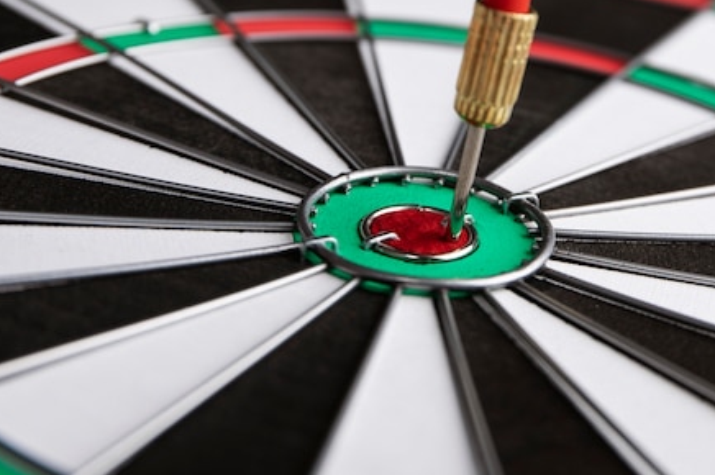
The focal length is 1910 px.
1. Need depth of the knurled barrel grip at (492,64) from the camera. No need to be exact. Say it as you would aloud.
twenty-one centimetres
